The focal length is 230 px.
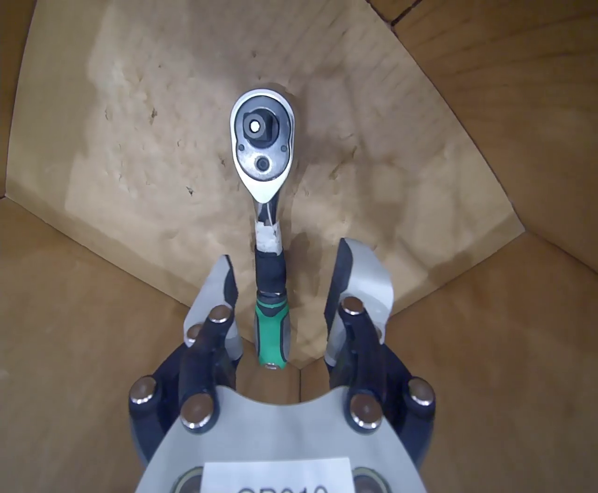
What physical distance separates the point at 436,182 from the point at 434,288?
8.5cm

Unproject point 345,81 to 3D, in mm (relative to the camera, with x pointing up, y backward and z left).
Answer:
(79, -105, -25)

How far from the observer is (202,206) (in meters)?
0.144

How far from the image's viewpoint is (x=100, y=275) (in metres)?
0.163

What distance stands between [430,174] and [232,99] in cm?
11.5

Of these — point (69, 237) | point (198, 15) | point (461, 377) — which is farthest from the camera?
point (69, 237)

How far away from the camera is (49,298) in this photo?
13.3 cm

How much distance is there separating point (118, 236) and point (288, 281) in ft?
0.419

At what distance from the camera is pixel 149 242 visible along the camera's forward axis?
0.526 ft

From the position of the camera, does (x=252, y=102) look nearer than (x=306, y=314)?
Yes

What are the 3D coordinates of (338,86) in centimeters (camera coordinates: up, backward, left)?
(7.8, -10.6, -2.2)

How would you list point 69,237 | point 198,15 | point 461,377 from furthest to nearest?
point 69,237, point 461,377, point 198,15

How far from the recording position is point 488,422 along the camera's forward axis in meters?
0.100

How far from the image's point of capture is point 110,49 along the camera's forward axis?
10.0cm

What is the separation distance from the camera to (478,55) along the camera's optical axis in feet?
0.223

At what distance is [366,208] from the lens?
0.139 metres

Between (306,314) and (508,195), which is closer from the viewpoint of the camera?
(508,195)

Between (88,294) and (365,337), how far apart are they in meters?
0.182

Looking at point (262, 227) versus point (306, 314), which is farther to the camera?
point (306, 314)

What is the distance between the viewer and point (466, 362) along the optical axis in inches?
4.91

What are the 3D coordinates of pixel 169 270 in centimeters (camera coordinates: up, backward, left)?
(-2.0, -17.3, 9.6)

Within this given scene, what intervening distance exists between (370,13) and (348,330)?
0.134 m
